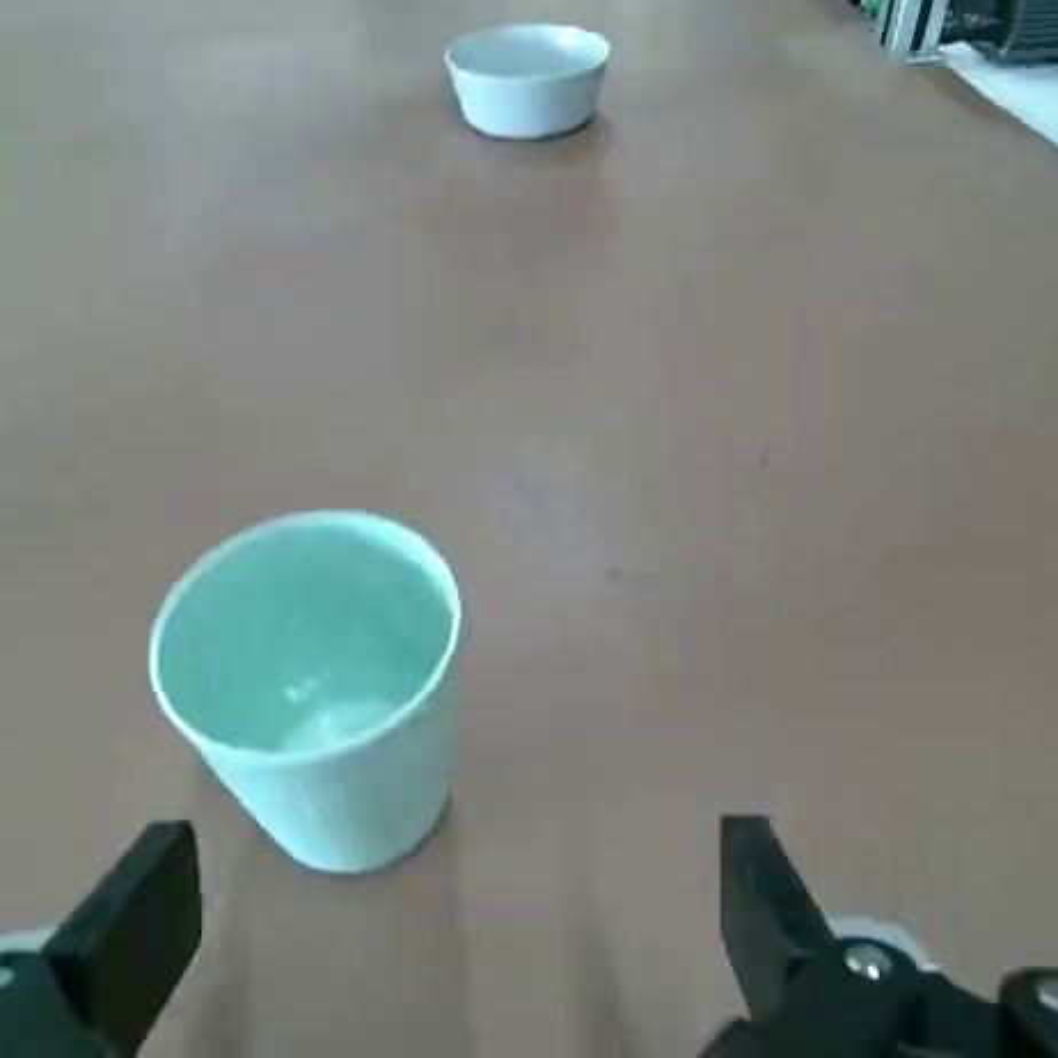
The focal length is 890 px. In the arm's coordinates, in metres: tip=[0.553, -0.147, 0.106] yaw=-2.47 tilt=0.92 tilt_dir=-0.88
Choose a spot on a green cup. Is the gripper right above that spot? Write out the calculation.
Green cup: pixel (312, 688)
Where the gripper would land: (498, 1015)
Gap right in the image ≈ -0.059 m
Gap up in the image ≈ 0.089 m
Image right, in the arm's axes = (cos(yaw), sin(yaw)) = (cos(-2.47), sin(-2.47)) = (-0.783, -0.622)
Image up, in the arm's axes = (-sin(yaw), cos(yaw)) = (0.622, -0.783)
Move = gap right × image right + gap up × image up = -0.059 × (-0.783, -0.622) + 0.089 × (0.622, -0.783) = (0.102, -0.033) m
Target = tip + move = (0.553, -0.147) + (0.102, -0.033) = (0.655, -0.180) m
Length of the move = √(0.102² + (-0.033)²) = 0.107 m
Lined up (within 0.02 m)? 0.107 ≥ 0.02, so no
